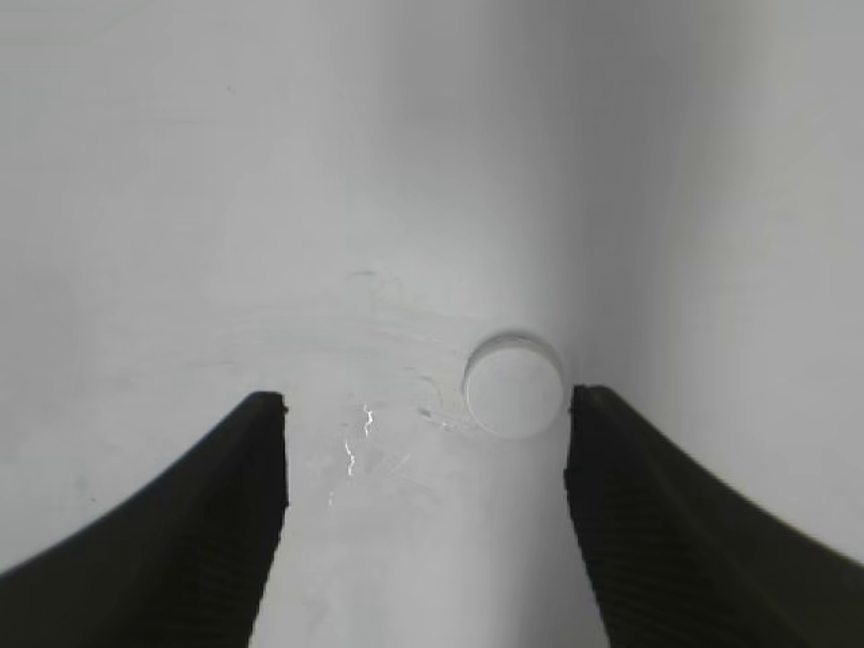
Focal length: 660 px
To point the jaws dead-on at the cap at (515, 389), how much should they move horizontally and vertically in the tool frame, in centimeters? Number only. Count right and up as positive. 3.6, -6.5
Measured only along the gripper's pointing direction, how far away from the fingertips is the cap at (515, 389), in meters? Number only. 0.120
